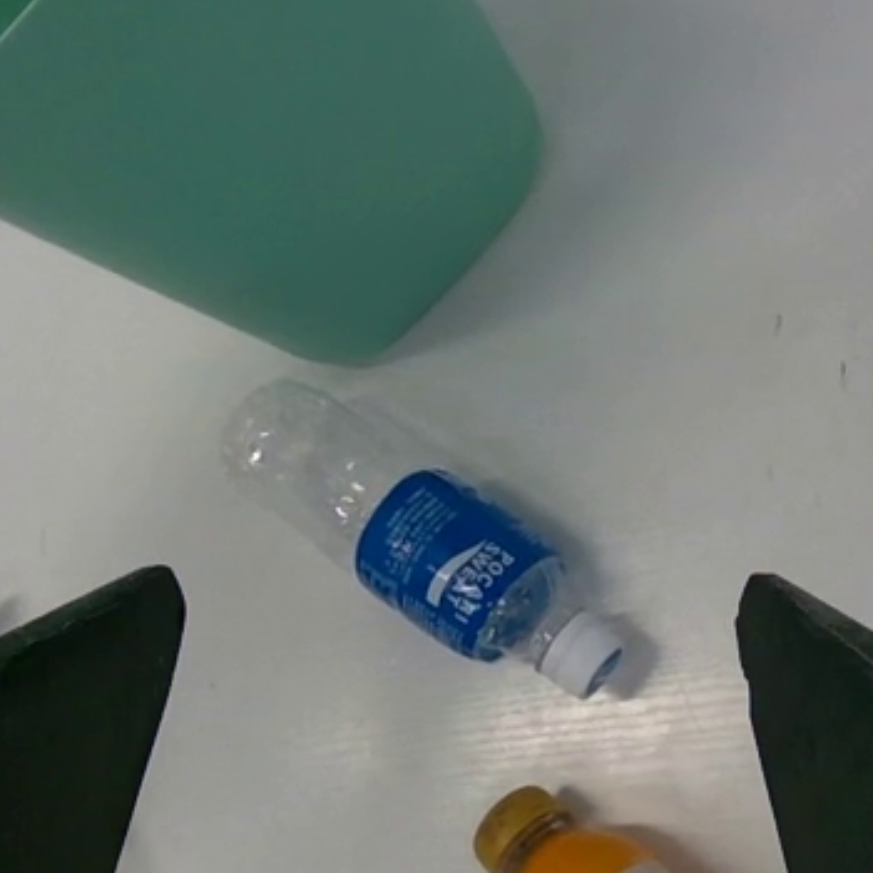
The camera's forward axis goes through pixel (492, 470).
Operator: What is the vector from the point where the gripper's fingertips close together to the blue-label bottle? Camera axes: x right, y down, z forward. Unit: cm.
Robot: (-2.3, 1.5, 25.0)
